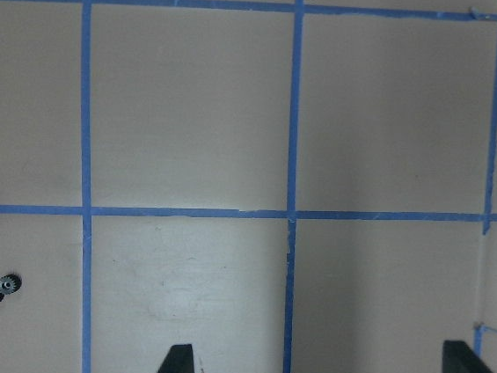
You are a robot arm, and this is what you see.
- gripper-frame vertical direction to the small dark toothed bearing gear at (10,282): down
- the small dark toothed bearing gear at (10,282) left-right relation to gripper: left
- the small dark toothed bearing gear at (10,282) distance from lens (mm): 467
